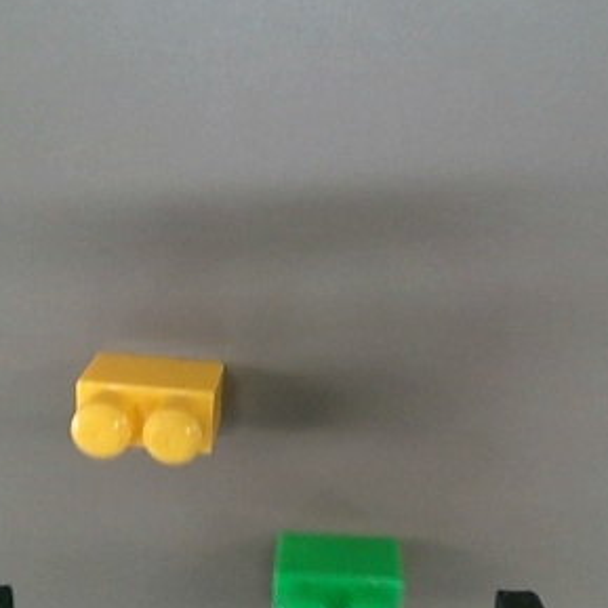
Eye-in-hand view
[INFO] range the small green brick at [337, 581] to the yellow block at [156, 402] (inches): 4.9
[INFO] grip width for the yellow block at [156, 402] (inches): 2.4
[INFO] the yellow block at [156, 402] observed depth (inches): 14.2
